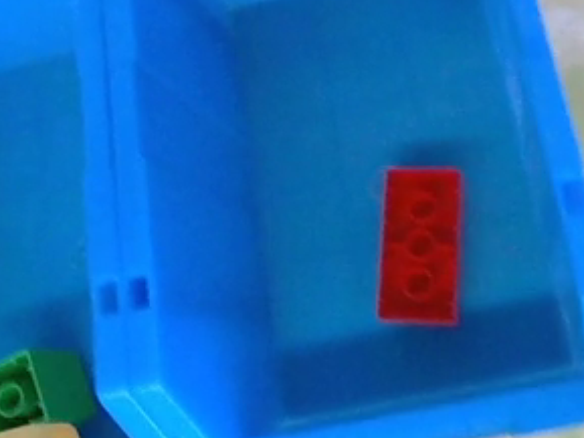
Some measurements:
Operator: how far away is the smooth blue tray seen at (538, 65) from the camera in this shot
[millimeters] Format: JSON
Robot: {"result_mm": 240}
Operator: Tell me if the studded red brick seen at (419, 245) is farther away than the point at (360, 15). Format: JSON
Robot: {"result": false}
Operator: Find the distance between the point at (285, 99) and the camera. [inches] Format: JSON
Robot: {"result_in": 15.1}
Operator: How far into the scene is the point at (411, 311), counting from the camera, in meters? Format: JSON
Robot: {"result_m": 0.326}
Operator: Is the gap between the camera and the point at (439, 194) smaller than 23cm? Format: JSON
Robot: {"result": false}
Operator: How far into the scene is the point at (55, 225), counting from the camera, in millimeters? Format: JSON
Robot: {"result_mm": 407}
